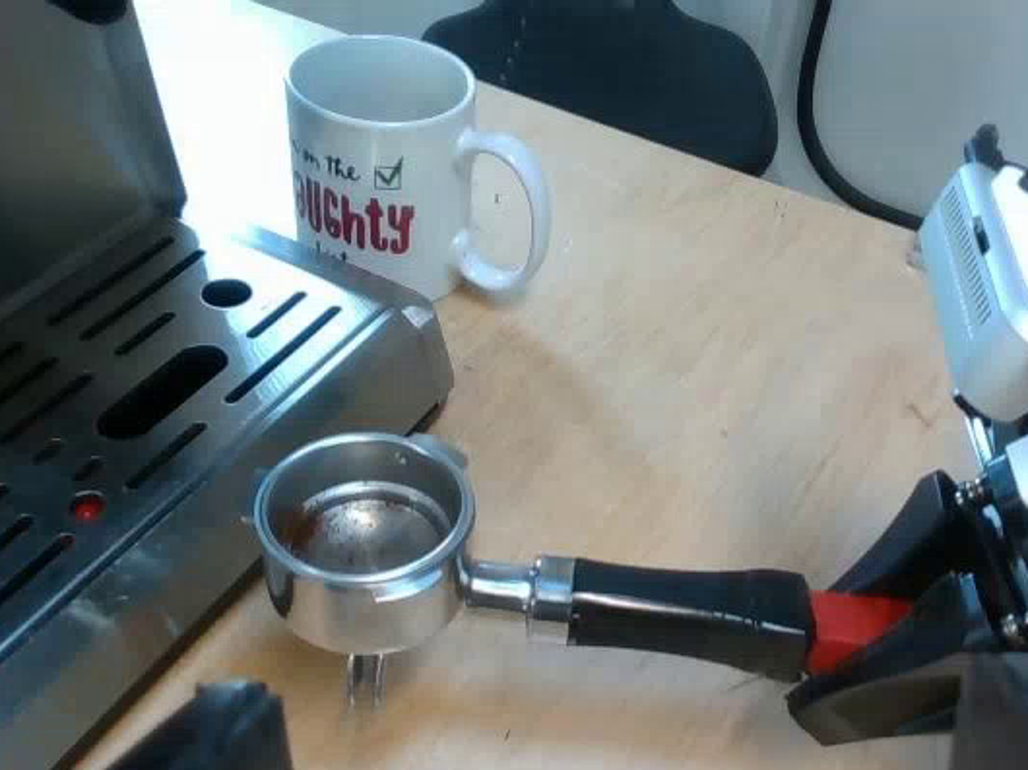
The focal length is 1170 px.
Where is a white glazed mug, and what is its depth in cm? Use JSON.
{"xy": [383, 165], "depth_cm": 49.0}
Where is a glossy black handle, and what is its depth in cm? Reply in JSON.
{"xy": [681, 608], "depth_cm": 33.3}
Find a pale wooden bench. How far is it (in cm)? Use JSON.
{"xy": [728, 350], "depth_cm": 55.6}
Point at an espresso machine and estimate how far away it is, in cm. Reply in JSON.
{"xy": [39, 175], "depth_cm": 42.4}
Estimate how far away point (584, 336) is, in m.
0.55
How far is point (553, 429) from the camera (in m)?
0.50
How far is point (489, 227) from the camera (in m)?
0.60
